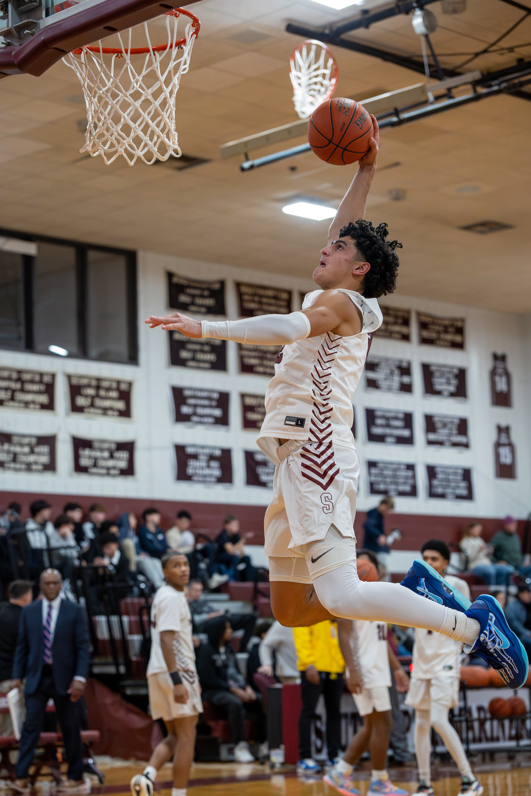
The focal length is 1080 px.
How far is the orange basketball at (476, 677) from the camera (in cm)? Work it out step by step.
Edges: (460, 676), (489, 676)
Physical span ≈ 31.3 cm
Span in the image = 489 - 460 = 29 px
Distance = focal length · physical span / span in the image = 1080 · 31.3 / 29 = 1165.7 cm
